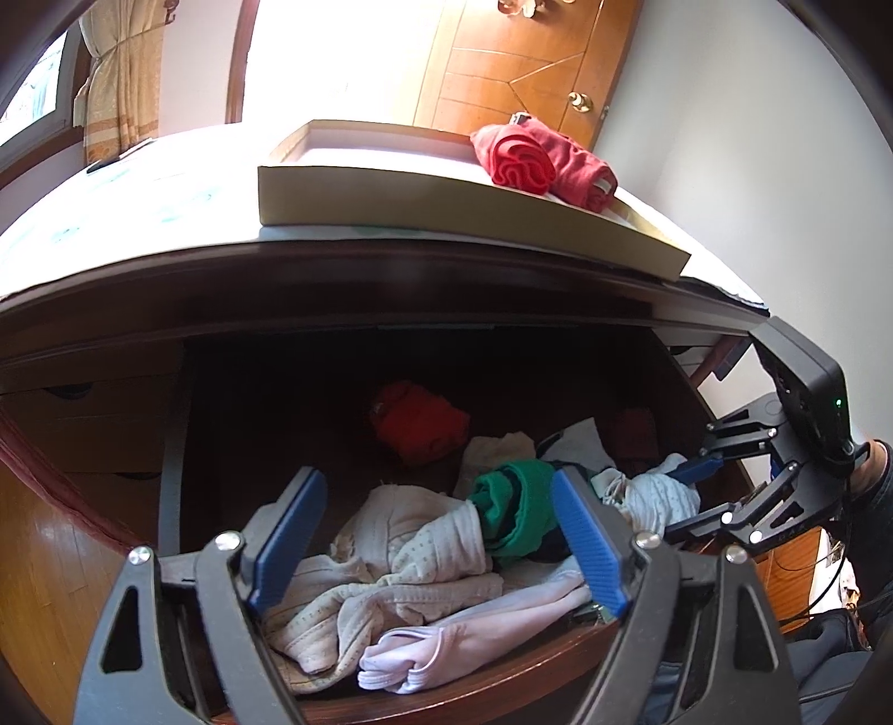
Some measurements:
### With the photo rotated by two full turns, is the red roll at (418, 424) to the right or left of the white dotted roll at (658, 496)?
left

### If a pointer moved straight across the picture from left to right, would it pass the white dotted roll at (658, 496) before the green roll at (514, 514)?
no

